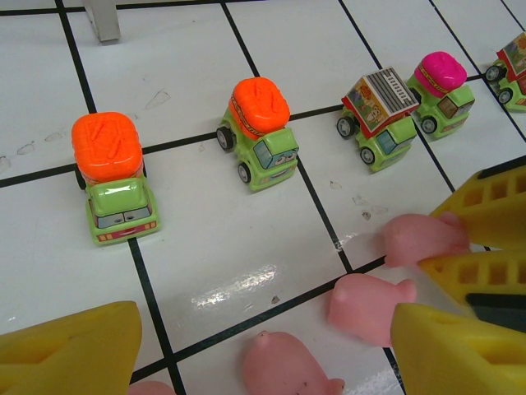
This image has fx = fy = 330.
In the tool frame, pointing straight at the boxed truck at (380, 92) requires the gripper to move up.
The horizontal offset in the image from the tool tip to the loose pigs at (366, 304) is 2 in right.
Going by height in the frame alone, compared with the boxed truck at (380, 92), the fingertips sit lower.
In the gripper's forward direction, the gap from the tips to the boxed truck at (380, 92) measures 5 in.
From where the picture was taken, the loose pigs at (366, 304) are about 6 in away.
